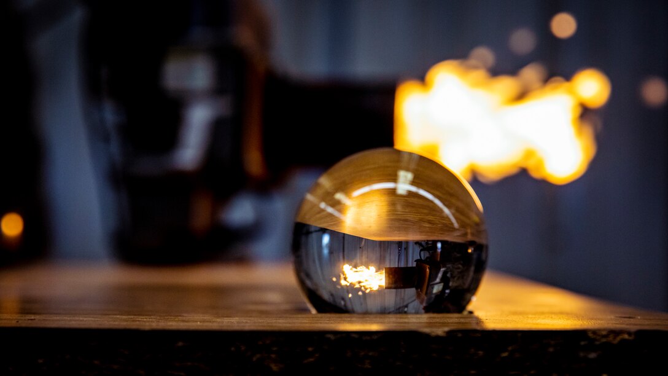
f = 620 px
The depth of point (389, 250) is 249 mm.
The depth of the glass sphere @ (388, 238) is 249 mm.
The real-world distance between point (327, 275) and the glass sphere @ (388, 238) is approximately 30 mm.
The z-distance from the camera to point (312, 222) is 260 mm.
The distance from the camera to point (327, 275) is 255 mm.
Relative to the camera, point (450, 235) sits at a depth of 253 mm.
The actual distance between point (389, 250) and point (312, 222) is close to 35 mm.
